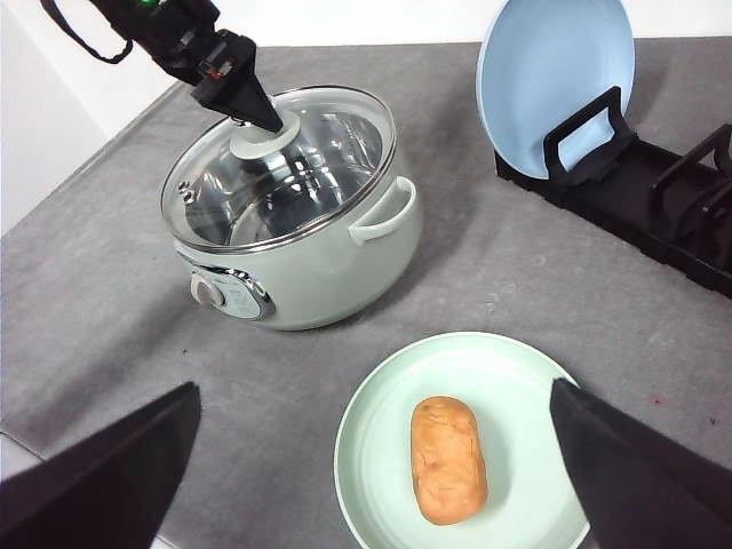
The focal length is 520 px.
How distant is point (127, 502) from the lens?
0.093 m

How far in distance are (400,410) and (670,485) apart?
1.209 ft

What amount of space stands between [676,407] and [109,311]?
1.994ft

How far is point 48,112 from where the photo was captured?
1.450 metres

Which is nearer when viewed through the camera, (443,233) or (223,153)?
(223,153)

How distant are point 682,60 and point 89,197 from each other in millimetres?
873

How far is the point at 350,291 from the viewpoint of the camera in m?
0.477

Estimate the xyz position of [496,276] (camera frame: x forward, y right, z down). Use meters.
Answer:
(0.513, 0.120, 0.003)

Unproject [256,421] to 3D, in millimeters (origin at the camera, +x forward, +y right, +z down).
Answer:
(481, -110, 138)

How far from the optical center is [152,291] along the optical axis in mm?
641

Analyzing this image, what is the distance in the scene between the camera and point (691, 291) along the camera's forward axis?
44.7 cm

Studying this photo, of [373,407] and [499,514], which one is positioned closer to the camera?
[499,514]

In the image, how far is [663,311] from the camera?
0.442 m

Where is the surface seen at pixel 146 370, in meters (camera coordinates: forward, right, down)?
(0.558, -0.246, 0.104)

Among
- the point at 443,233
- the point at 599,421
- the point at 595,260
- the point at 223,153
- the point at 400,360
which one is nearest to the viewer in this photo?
the point at 599,421

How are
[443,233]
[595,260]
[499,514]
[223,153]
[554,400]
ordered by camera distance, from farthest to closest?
1. [443,233]
2. [223,153]
3. [595,260]
4. [499,514]
5. [554,400]

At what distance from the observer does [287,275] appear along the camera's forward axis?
44.7 centimetres

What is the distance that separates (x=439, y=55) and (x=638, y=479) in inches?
32.68

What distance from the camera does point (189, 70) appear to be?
0.421m

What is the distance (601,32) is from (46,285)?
0.751 metres

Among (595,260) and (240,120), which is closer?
(240,120)

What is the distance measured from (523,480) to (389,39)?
76.3 centimetres

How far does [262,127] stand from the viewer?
46.2cm
